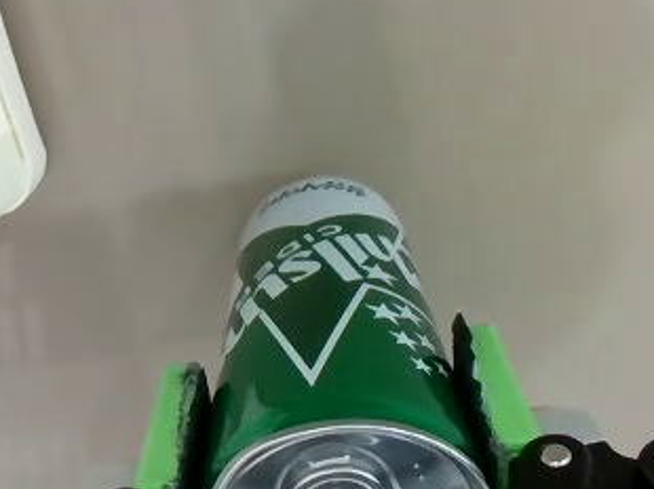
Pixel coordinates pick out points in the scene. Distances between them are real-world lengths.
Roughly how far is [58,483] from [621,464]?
24.2cm

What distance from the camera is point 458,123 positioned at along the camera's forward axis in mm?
228

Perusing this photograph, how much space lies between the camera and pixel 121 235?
24.3 centimetres

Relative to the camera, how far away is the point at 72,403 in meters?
0.270

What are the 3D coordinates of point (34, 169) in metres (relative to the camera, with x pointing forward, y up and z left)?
(0.225, 0.022, 0.091)

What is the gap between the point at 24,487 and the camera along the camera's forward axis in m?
0.287

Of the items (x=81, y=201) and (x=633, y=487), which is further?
(x=81, y=201)

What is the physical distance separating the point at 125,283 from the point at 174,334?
0.024 metres

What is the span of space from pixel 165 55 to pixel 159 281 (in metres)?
0.075

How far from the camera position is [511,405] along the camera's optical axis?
0.124 metres

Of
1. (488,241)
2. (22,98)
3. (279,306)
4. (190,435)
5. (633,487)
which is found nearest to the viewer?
(633,487)

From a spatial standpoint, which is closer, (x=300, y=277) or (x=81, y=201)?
(x=300, y=277)

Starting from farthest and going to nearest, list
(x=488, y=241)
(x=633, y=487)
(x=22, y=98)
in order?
1. (x=488, y=241)
2. (x=22, y=98)
3. (x=633, y=487)

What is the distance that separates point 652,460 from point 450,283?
0.149 meters

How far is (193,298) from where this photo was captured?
25.2cm

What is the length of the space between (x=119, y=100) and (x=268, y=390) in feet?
0.438

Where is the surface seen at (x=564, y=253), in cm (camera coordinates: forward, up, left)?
(24.5, -0.4, -7.8)

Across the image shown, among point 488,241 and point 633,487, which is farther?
point 488,241

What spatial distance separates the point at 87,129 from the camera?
23.0 cm

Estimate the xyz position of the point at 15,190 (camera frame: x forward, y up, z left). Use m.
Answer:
(0.219, 0.015, 0.094)

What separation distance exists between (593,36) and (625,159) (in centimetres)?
4.1

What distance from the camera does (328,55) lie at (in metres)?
0.221

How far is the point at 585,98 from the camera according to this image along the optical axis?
0.225 meters
